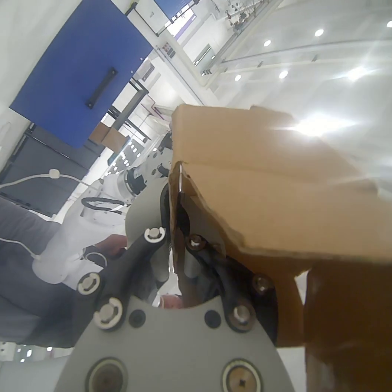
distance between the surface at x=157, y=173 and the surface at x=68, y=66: 426 mm
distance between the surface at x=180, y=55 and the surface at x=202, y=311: 6180 mm
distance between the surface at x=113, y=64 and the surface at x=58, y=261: 588 mm
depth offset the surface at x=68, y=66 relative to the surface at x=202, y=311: 352 mm
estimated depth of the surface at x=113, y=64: 483 mm
